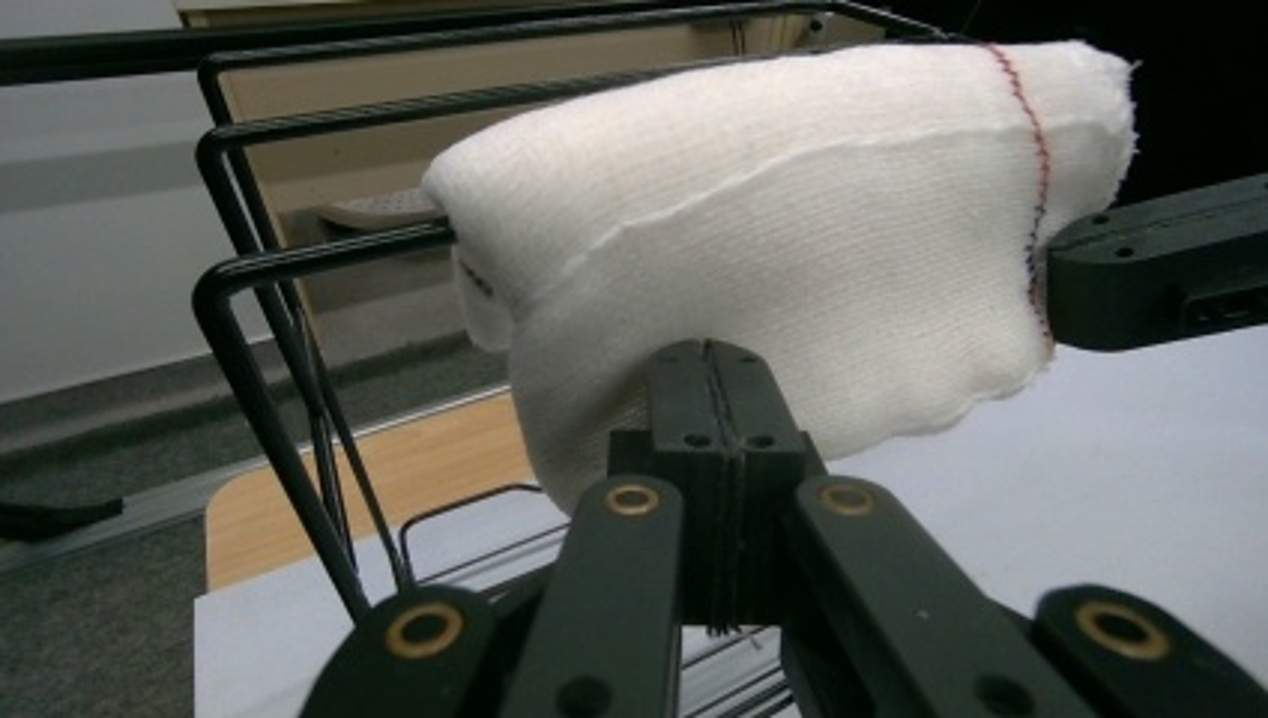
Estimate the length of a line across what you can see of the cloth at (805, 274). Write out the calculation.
Real span ≈ 7.6 cm
Opposite edges: (763, 61), (840, 451)
Apparent span = √((840 − 763)² + (451 − 61)²) = 398 px
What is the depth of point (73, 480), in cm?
112.2
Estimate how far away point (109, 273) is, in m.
1.11
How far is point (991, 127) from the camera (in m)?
0.12
